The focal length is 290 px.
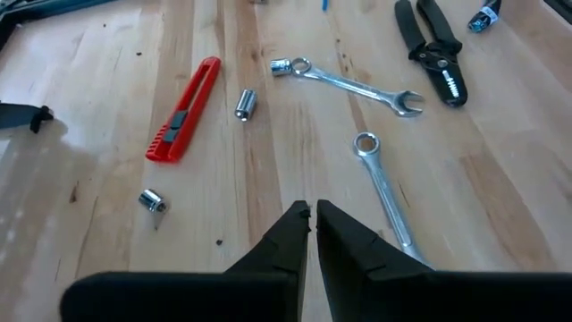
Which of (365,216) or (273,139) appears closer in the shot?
(365,216)

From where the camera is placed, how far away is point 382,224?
21.7cm

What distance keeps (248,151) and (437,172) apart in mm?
163

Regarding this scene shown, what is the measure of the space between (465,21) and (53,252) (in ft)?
1.536

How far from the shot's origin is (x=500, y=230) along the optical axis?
20.2 cm

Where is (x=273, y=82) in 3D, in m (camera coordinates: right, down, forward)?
(-0.016, -0.087, 0.313)

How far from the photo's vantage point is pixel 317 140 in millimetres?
265

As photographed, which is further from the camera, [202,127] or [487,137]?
[202,127]

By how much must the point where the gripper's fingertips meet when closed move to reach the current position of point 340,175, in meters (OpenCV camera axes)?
(0.034, -0.009, 0.134)

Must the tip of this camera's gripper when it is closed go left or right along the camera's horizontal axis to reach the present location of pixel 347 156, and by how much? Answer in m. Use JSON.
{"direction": "right", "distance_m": 0.042}

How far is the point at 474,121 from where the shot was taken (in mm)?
250

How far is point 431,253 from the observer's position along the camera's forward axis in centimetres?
20.1

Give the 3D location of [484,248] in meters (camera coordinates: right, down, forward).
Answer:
(0.136, 0.058, 0.198)

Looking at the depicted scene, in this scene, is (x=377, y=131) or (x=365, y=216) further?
(x=377, y=131)

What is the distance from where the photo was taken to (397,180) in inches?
9.19

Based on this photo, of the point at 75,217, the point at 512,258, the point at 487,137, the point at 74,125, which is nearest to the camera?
the point at 512,258

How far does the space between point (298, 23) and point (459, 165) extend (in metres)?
0.252

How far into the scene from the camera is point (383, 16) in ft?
1.118

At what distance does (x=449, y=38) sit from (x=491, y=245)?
205 mm

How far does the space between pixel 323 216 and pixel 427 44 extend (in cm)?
28.8

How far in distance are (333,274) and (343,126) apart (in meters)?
0.204

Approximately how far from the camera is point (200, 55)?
358 millimetres

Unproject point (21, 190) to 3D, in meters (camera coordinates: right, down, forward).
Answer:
(-0.272, 0.028, 0.292)

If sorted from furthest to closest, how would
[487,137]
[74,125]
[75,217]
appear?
[74,125] > [75,217] > [487,137]

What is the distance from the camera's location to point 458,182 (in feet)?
0.736

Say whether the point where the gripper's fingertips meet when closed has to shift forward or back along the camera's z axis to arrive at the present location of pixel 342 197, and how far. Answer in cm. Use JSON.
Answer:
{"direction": "forward", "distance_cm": 12.4}

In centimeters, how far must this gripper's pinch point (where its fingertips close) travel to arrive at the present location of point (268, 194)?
13.9
